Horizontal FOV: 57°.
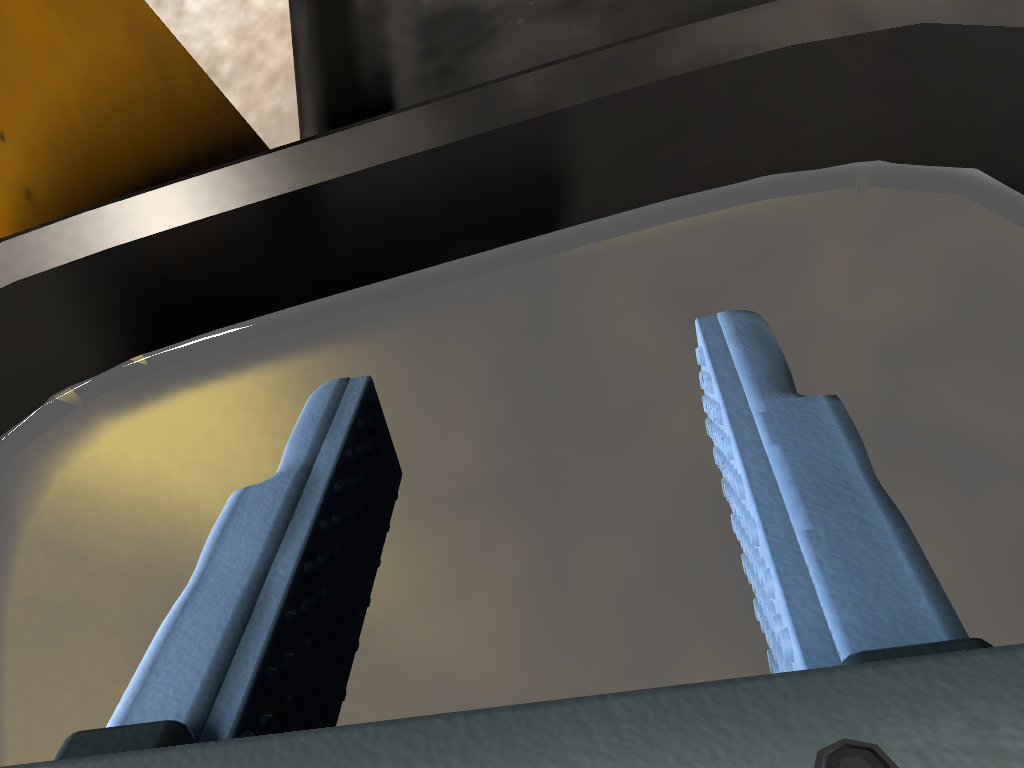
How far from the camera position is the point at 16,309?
262 mm

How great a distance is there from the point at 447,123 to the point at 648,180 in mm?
60

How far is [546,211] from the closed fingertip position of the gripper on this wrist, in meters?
0.125

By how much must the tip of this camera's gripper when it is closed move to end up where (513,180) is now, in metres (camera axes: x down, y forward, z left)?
(-0.057, 0.101, 0.004)

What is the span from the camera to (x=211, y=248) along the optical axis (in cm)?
25.8

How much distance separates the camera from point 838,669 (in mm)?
63

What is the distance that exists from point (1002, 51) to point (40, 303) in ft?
0.843

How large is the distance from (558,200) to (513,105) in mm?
35

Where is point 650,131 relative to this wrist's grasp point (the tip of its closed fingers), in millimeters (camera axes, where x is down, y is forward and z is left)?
(-68, 93, -31)

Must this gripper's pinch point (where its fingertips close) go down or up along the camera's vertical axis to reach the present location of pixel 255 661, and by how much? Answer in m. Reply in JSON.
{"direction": "down", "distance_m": 0.026}

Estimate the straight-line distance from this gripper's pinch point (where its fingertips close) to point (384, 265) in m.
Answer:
0.136

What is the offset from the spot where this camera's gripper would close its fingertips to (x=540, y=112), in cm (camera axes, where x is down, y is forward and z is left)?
(-7.0, 8.2, -0.2)

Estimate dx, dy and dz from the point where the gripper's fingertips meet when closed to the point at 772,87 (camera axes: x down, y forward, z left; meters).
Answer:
(-0.077, 0.085, -0.061)

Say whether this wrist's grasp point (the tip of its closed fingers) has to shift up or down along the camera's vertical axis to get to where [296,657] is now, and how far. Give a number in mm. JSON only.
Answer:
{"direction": "down", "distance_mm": 28}

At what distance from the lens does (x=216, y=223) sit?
250 mm

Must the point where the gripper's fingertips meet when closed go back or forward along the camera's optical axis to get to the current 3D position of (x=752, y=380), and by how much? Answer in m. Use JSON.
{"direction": "back", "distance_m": 0.030}

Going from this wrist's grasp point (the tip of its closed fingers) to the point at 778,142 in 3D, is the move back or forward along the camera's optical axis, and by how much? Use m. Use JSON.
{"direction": "forward", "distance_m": 0.102}

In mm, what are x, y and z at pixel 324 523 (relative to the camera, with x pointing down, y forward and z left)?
(18, 118, 24)

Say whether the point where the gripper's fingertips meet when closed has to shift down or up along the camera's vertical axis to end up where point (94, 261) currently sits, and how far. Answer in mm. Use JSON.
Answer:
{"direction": "up", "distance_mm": 36}

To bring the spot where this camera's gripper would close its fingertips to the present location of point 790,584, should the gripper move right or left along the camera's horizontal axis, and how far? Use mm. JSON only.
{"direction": "right", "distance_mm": 22}
